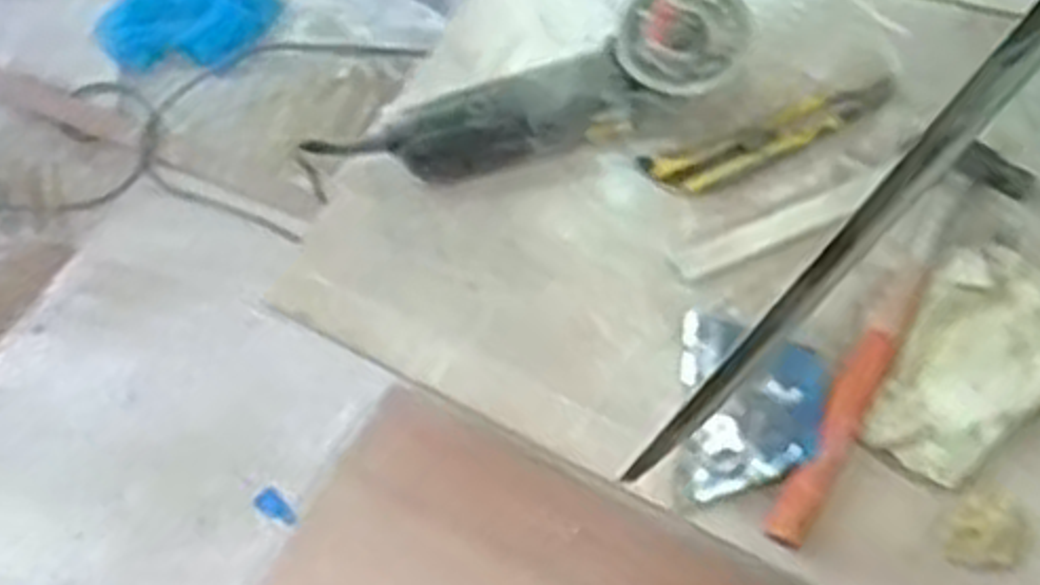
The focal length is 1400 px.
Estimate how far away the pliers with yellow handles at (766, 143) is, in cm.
105.2
